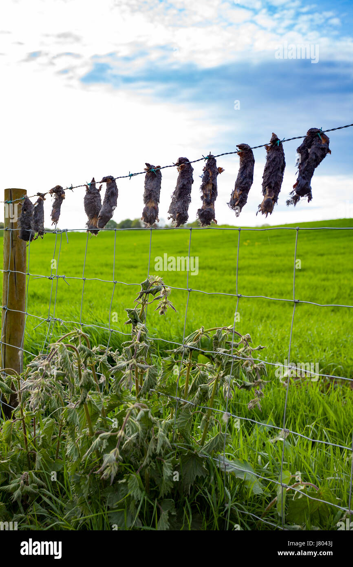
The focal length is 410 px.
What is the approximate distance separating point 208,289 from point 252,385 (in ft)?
22.3

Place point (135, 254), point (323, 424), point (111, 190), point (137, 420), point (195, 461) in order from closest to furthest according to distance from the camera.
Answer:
point (137, 420)
point (195, 461)
point (111, 190)
point (323, 424)
point (135, 254)

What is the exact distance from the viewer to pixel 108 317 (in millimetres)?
5266

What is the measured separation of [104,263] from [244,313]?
704 centimetres

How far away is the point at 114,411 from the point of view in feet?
9.02

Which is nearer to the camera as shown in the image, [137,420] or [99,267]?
[137,420]

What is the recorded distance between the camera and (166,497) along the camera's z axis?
196cm

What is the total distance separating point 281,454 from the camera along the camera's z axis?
2.51 metres

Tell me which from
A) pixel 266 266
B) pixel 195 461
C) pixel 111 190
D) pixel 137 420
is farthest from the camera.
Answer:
pixel 266 266

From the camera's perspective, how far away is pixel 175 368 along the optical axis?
7.01ft

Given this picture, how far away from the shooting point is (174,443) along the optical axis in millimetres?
2047

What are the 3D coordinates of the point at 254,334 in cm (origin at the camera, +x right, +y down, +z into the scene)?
(102, 67, 528)

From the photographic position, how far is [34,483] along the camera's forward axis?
2.22 meters

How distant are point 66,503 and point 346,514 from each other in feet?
4.74

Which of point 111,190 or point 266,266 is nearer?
point 111,190

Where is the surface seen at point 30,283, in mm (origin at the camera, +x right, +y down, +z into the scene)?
(-3609, -5, 10008)

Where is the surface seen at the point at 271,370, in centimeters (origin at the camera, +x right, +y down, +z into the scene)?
(96, 89, 412)

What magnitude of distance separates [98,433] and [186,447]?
0.47 meters

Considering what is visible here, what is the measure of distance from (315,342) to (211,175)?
12.7 feet

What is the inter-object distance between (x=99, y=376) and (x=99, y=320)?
6.67 feet

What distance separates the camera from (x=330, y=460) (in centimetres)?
258

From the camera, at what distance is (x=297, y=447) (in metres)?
2.52
